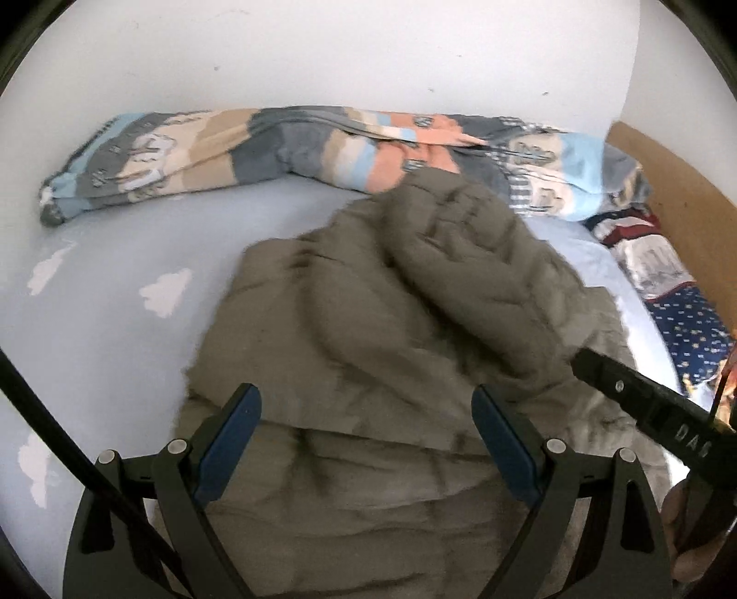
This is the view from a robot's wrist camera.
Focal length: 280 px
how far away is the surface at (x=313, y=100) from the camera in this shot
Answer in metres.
It's roughly 0.712 m from the lens.
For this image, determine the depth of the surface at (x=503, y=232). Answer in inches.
About 8.4 in from the camera.
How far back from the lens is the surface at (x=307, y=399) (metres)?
Roughly 0.164 m from the viewpoint.
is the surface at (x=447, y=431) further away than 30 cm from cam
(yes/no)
no
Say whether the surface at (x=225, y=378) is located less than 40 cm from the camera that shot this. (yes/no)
yes
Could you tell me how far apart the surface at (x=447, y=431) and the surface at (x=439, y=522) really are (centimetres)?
Roughly 6.8 cm.
